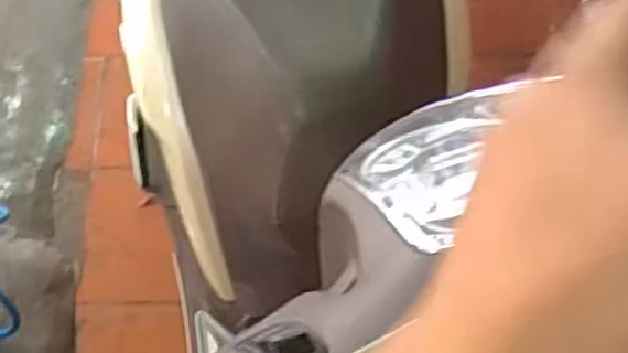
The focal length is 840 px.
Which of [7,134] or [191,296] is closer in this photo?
[191,296]

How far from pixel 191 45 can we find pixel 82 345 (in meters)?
0.739

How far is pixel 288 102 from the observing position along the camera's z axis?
0.866m

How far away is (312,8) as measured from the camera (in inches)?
36.05

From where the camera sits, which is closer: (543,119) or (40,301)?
(543,119)

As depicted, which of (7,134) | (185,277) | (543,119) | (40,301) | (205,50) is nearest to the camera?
(543,119)

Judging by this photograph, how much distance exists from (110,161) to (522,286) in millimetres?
1600

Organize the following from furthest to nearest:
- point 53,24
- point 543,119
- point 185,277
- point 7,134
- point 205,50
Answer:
point 53,24, point 7,134, point 185,277, point 205,50, point 543,119

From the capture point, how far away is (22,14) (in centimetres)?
196.2

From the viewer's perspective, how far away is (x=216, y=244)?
1.052 m

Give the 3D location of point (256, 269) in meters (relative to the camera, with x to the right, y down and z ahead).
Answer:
(-0.067, 0.108, 0.981)

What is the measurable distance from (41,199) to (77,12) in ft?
1.866

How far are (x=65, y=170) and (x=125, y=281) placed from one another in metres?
0.253

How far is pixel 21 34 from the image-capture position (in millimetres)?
1958

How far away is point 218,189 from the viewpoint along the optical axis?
96.8 cm

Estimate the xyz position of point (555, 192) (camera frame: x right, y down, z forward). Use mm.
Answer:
(63, 4, 225)

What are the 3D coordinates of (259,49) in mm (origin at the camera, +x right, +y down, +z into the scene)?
(-58, -134, 886)

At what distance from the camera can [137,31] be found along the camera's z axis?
103.7cm

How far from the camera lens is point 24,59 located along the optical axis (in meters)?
1.970

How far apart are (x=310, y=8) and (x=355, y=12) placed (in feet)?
0.164

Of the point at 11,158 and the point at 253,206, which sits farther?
the point at 11,158

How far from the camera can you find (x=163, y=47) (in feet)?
3.238

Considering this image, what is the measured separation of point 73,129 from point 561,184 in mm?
1655
